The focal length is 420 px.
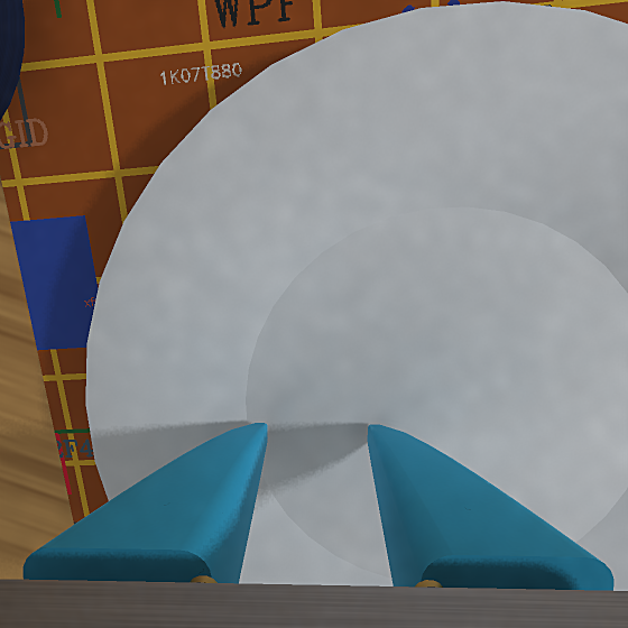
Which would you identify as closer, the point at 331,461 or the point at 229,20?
the point at 229,20

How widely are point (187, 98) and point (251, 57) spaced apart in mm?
23

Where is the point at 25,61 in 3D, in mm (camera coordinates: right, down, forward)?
(-91, -80, 132)

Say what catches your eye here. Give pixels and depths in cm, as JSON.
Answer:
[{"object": "plate", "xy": [387, 282], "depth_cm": 13.4}]

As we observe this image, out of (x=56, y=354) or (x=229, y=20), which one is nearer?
(x=229, y=20)

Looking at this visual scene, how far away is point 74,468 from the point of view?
160 millimetres

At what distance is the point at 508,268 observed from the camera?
0.430 feet

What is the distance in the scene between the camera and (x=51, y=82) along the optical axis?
133 millimetres

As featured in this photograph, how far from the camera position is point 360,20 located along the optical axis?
124 millimetres

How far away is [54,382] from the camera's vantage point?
0.15m

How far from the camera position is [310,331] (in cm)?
13.9

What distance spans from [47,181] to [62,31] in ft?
0.15

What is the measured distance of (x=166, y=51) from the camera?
129 millimetres

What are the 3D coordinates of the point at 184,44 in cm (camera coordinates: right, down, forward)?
(-4.0, -8.3, 12.8)

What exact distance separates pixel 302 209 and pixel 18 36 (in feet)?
0.34

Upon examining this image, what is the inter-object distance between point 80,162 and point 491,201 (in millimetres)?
132

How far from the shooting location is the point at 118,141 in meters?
0.14
